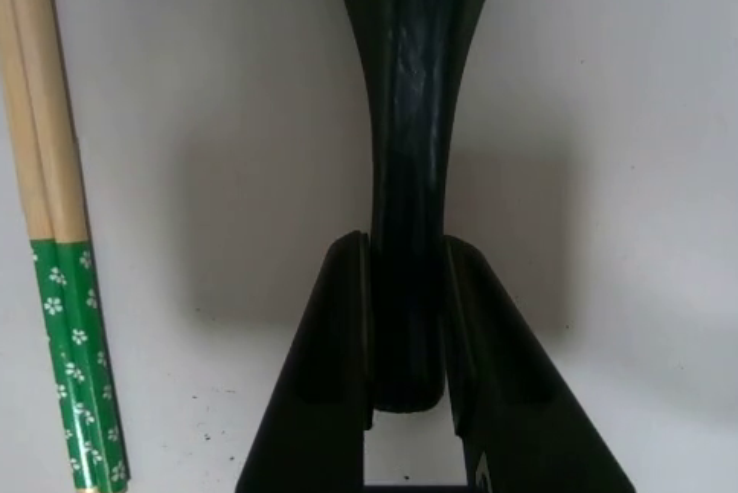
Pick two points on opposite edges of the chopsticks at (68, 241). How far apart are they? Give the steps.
Real size ~ 1.4 cm
Opposite edges: (31, 248), (90, 238)
Size in the image = sqrt((90 - 31)**2 + (248 - 238)**2) = 60 px
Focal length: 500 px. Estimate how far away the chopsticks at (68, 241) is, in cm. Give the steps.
Depth = focal length * real size / size in the image = 500 * 1.4 / 60 = 11.7 cm
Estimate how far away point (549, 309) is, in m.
0.130
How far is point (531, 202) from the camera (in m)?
0.123
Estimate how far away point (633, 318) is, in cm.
12.9
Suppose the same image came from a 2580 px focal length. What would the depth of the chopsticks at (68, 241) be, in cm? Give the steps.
Depth = focal length * real size / size in the image = 2580 * 1.4 / 60 = 60.2 cm
